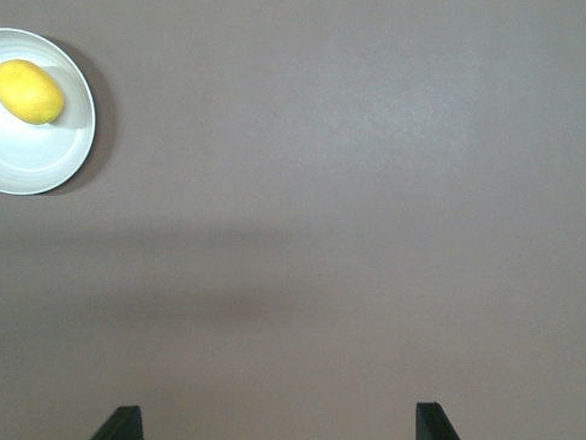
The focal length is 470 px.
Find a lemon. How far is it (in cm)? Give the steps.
Position in the image: (29, 94)
Endpoints: (8, 110), (46, 72)
Size in the image = √((46 − 8)² + (110 − 72)²) = 54 px
Actual size ≈ 6.2 cm
Distance from the camera = focal length × actual size ÷ size in the image = 470 × 6.2 ÷ 54 = 54.0 cm
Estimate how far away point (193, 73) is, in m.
0.585
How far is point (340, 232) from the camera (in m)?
0.619
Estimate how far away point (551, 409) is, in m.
0.664
